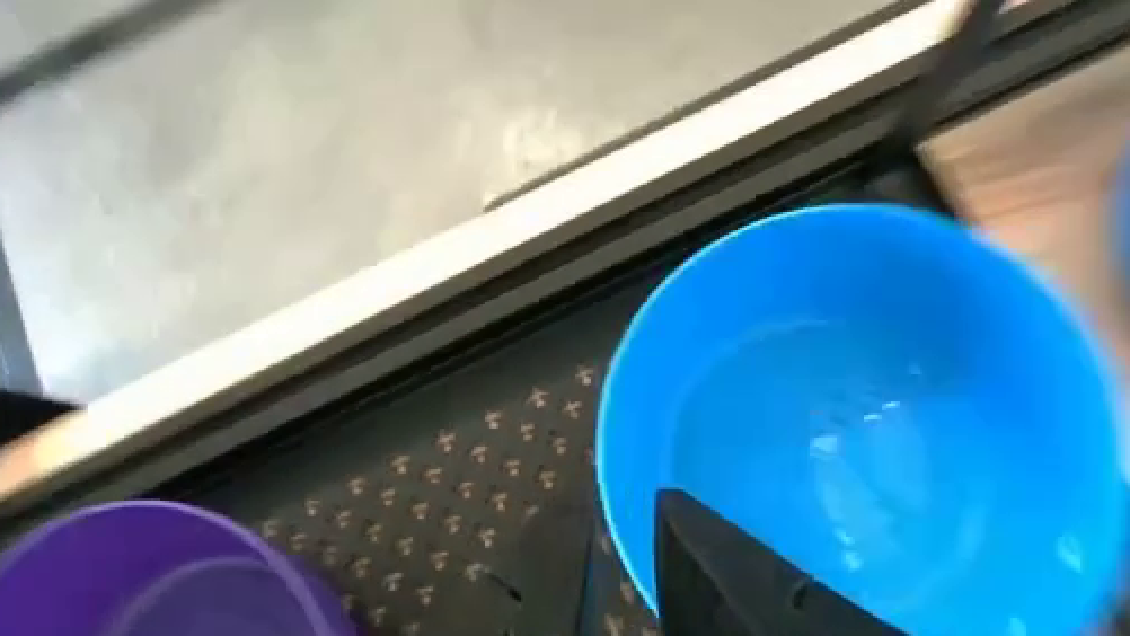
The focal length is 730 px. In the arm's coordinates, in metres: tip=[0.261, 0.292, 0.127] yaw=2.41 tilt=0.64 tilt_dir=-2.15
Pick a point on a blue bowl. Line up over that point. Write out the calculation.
Blue bowl: at (860, 384)
Spot straight below the gripper: (639, 547)
Offset right in the image ≈ 0.065 m
Offset up in the image ≈ 0.049 m
Image right, in the arm's axes = (cos(yaw), sin(yaw)) = (cos(2.41), sin(2.41)) = (-0.744, 0.668)
Image up, in the arm's axes = (-sin(yaw), cos(yaw)) = (-0.668, -0.744)
Move = offset right × image right + offset up × image up = 0.065 × (-0.744, 0.668) + 0.049 × (-0.668, -0.744) = (-0.081, 0.007) m
Goal = tip + move = (0.261, 0.292) + (-0.081, 0.007) = (0.180, 0.299) m
Length of the move = √((-0.081)² + 0.007²) = 0.081 m
Lined up to begin with (within 0.02 m)? 0.081 ≥ 0.02, so no
